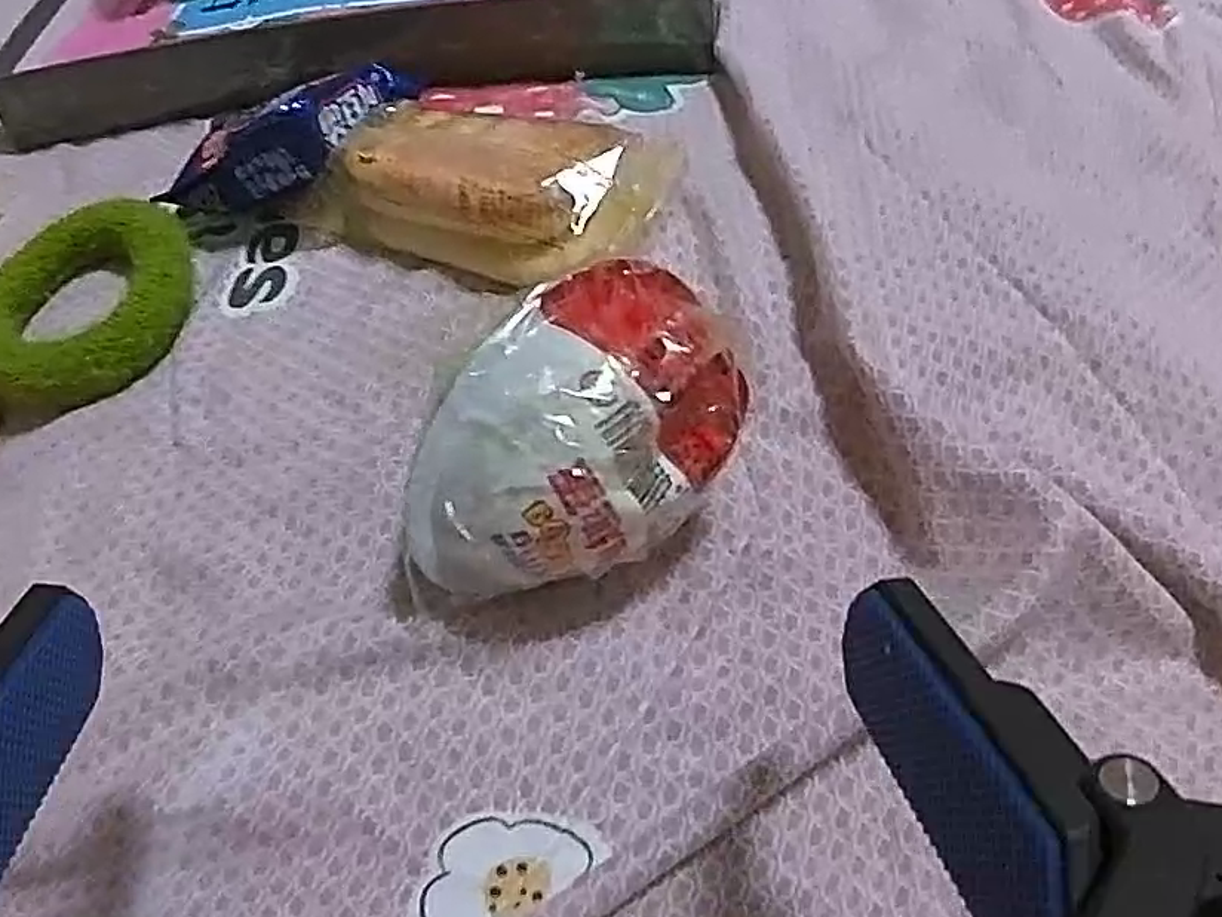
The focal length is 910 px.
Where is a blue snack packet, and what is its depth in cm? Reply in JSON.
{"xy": [260, 158], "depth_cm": 25.5}
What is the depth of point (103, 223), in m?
0.268
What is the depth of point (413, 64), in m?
0.315
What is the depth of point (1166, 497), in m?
0.153
